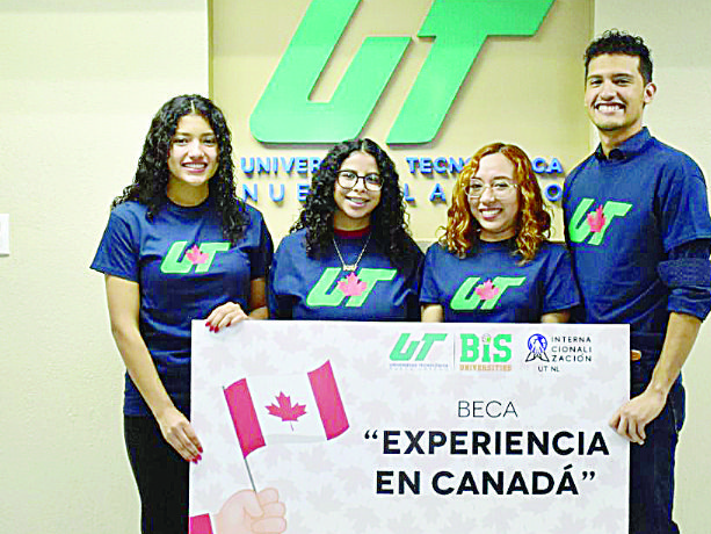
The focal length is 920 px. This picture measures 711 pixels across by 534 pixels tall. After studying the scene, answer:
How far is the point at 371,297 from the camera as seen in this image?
7.30 ft

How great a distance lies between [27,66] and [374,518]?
5.55ft

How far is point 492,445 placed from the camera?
83.2 inches

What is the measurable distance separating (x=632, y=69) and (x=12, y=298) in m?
1.90

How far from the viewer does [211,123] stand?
2240mm

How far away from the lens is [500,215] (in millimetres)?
2172

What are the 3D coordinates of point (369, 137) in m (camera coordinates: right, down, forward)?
(0.04, -0.39, 2.82)

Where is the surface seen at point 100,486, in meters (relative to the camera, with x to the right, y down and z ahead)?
(-0.76, 0.66, 2.82)

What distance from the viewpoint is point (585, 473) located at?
6.86ft

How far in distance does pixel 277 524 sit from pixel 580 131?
1.46 metres

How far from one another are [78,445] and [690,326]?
1818 millimetres

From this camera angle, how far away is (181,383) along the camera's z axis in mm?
2226

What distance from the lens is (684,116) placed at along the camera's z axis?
8.63 feet

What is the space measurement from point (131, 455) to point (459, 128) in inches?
52.4

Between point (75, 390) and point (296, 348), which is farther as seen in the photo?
point (75, 390)

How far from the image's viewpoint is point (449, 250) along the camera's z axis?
223cm

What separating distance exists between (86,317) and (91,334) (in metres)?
0.05

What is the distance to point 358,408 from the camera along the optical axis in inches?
84.0

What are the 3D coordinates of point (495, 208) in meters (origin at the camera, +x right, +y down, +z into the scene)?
(0.33, -0.14, 2.17)

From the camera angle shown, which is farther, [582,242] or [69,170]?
[69,170]

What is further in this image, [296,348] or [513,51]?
[513,51]
